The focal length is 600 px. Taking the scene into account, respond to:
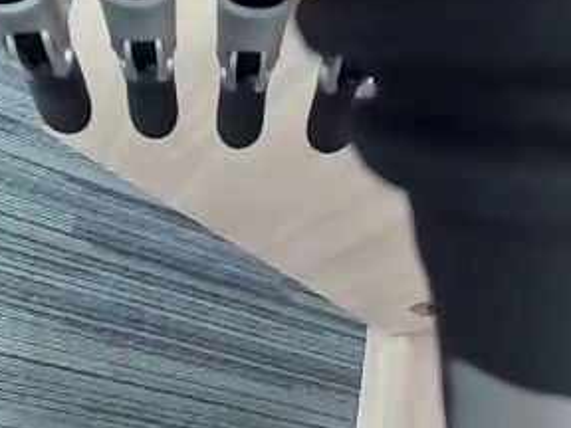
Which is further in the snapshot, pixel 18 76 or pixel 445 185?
pixel 18 76

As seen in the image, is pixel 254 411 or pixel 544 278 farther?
pixel 254 411

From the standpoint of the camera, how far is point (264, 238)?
0.557 metres

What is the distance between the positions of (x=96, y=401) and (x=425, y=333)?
1.143 ft

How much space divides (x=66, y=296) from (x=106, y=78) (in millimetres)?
243

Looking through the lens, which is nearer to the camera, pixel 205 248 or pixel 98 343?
pixel 98 343

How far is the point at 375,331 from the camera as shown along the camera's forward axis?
27.19 inches

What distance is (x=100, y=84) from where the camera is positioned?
426 millimetres

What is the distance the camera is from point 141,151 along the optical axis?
49.2 centimetres

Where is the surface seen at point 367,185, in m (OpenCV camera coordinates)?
(0.055, -0.019, 0.414)

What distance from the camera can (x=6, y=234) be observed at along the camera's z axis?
0.554 metres

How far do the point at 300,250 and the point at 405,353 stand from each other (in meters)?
0.194

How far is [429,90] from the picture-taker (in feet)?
0.174

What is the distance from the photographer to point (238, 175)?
1.528 feet

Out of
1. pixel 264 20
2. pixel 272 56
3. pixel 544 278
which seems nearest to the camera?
pixel 544 278

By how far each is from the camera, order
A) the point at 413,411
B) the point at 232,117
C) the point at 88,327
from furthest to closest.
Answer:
the point at 413,411, the point at 88,327, the point at 232,117

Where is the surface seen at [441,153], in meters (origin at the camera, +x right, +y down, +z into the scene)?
(0.013, -0.005, 0.054)

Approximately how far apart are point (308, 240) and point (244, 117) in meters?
0.361

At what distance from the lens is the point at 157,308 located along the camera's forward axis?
1.963 ft

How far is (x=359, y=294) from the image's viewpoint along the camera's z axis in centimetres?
58.5

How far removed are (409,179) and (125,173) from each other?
20.17 inches

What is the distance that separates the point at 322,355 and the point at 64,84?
557 mm

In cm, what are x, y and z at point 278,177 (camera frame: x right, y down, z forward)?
(-0.6, -2.7, 44.6)
